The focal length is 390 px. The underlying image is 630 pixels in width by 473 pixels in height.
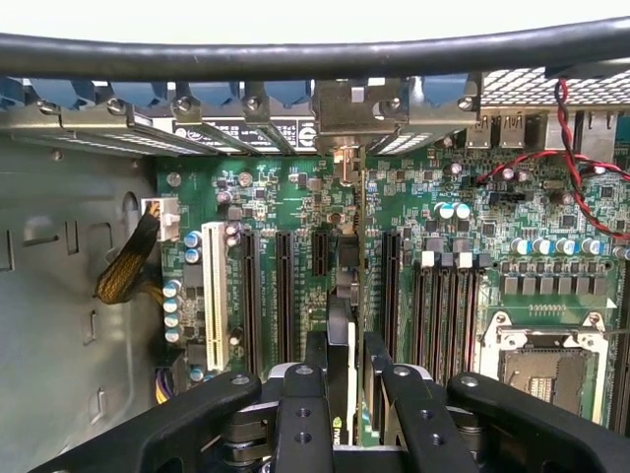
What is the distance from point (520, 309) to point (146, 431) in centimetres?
21.7

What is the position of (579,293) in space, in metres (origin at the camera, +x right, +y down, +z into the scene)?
(0.154, 0.030, 0.223)

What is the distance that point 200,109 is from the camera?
0.11 m

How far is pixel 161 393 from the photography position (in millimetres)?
209

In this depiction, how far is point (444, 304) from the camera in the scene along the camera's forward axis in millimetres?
227

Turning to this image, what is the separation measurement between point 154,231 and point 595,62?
16.8cm

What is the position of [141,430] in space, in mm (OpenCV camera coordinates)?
(-36, 40, 80)

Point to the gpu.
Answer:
(340, 295)

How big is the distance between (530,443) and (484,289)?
154 millimetres

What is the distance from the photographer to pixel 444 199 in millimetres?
222

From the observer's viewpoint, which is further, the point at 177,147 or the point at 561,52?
the point at 177,147

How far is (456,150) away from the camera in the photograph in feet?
0.71

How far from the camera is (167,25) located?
0.07 m

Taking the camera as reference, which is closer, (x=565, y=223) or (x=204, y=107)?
(x=204, y=107)

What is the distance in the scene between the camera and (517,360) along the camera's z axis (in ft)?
0.76

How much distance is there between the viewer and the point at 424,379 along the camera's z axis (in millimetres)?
108

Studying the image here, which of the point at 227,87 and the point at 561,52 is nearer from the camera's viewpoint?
the point at 561,52

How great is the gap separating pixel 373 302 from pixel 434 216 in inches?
2.42
